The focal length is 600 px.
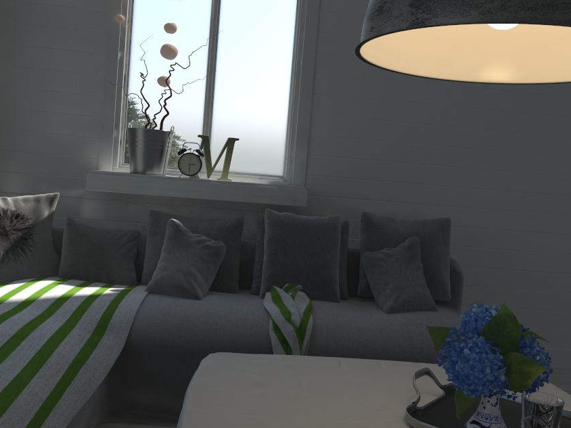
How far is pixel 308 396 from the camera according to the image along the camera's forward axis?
5.40ft

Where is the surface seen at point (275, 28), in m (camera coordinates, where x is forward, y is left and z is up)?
(4.37, 0.07, 1.35)

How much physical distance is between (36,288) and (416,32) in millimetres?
2727

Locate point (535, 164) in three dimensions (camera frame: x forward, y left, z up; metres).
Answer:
(4.48, -1.89, 0.37)

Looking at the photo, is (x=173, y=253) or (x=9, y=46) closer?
(x=173, y=253)

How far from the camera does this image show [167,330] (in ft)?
10.2

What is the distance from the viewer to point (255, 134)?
14.5 feet

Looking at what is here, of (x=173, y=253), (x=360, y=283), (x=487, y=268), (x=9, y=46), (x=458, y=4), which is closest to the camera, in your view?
(x=458, y=4)

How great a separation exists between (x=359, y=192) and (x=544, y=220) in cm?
144

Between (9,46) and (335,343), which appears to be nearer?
(335,343)

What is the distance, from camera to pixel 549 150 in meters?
4.47

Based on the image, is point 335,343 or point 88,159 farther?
point 88,159

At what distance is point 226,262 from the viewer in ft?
12.7

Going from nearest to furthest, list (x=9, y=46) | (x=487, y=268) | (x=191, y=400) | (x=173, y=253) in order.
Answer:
1. (x=191, y=400)
2. (x=173, y=253)
3. (x=9, y=46)
4. (x=487, y=268)

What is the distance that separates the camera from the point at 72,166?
4.30 m

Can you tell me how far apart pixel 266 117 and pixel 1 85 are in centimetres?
187

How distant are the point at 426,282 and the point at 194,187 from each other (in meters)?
1.67

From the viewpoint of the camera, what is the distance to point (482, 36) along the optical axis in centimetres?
149

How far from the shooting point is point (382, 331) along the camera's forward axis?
3.26 m

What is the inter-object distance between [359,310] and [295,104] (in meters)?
1.61

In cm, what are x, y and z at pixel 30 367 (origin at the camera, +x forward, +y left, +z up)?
(235, 99, -59)

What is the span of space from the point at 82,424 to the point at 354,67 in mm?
2949

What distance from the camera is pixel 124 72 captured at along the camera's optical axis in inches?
169
